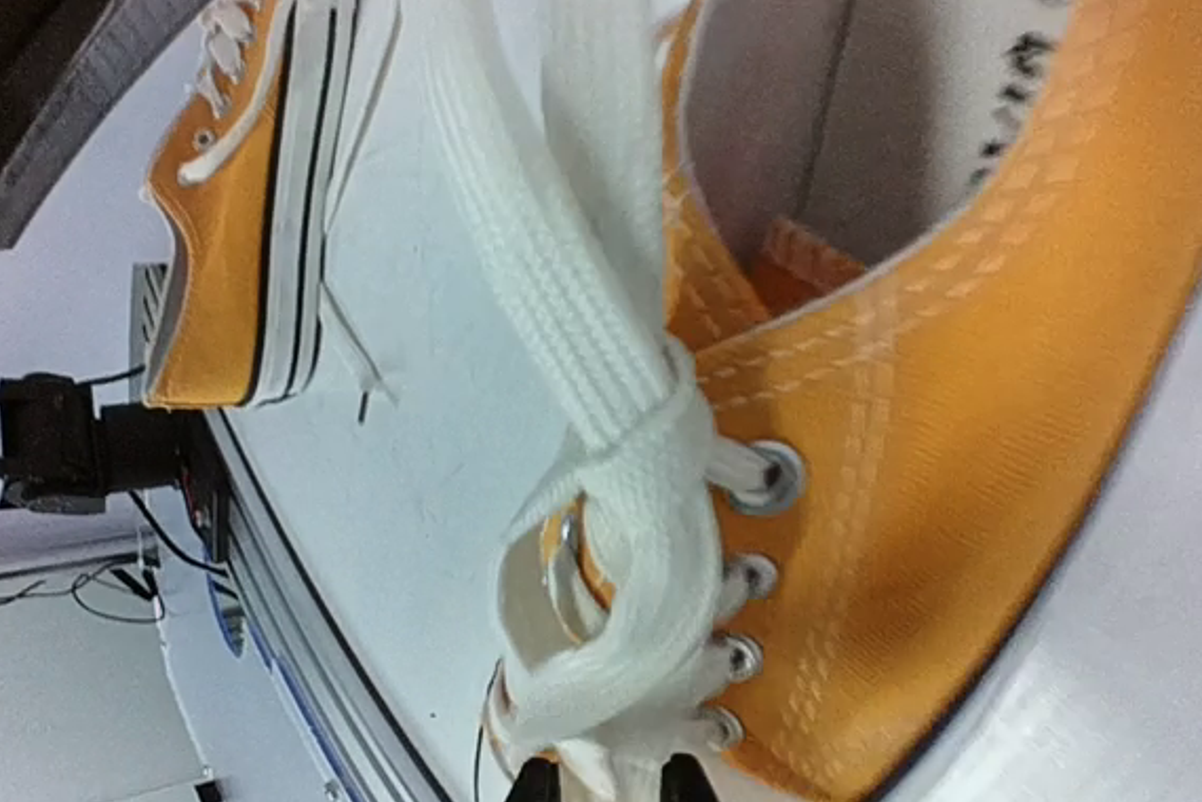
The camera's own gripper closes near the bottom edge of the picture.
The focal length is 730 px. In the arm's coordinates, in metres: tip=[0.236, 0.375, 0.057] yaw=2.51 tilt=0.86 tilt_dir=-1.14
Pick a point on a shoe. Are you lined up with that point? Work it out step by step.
Shoe: at (237, 186)
Where the gripper would land if lowered vertically: (629, 778)
Offset right in the picture ≈ -0.237 m
Offset up in the picture ≈ 0.131 m
Picture right, in the arm's axes = (cos(yaw), sin(yaw)) = (cos(2.51), sin(2.51)) = (-0.807, 0.590)
Picture up, in the arm's axes = (-sin(yaw), cos(yaw)) = (-0.590, -0.807)
Move = offset right * picture right + offset up * picture up = -0.237 * (-0.807, 0.590) + 0.131 * (-0.590, -0.807) = (0.114, -0.246) m
Goal = tip + move = (0.236, 0.375) + (0.114, -0.246) = (0.350, 0.129) m
Length of the move = sqrt(0.114^2 + (-0.246)^2) = 0.271 m
Lined up (within 0.02 m)? 0.271 >= 0.02, so no
